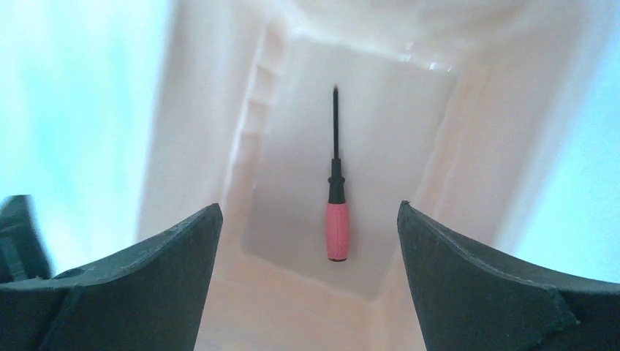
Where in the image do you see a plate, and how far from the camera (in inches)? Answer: Plate not visible.
what is distance between the surface at 282,171 and the bin floor located at 409,146 Answer: 4.9 inches.
The screwdriver is how far from the camera? Answer: 12.0 inches.
